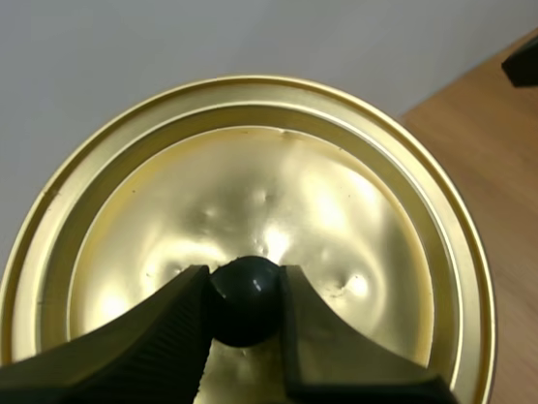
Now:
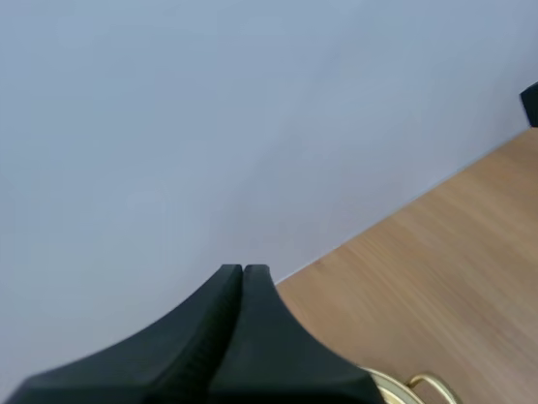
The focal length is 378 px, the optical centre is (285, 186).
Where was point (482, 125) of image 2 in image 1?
[454, 44]
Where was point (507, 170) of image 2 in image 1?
[477, 92]
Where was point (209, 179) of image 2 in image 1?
hidden
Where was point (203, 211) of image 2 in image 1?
hidden
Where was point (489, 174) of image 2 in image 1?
[458, 96]
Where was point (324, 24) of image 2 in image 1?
out of view
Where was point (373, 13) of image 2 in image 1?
out of view
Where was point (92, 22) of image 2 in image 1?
out of view
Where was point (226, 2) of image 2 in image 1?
out of view
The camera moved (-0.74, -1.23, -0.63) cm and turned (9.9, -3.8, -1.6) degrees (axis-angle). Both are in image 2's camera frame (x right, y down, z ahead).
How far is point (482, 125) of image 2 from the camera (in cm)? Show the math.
Match in image 1: (454, 44)
Lens distortion: small
Corrected for the turn = (454, 44) rotated by (-9.9, 3.8, 1.6) degrees = (479, 116)
Parallax in y = 116 - 125 = -9 px, too small to triangulate
Depth by eye ≈ 55.0 cm
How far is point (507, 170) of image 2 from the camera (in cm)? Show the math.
Match in image 1: (477, 92)
Lens distortion: small
Corrected for the turn = (477, 92) rotated by (-9.9, 3.8, 1.6) degrees = (506, 163)
Parallax in y = 163 - 170 = -7 px, too small to triangulate
Depth by eye ≈ 56.9 cm
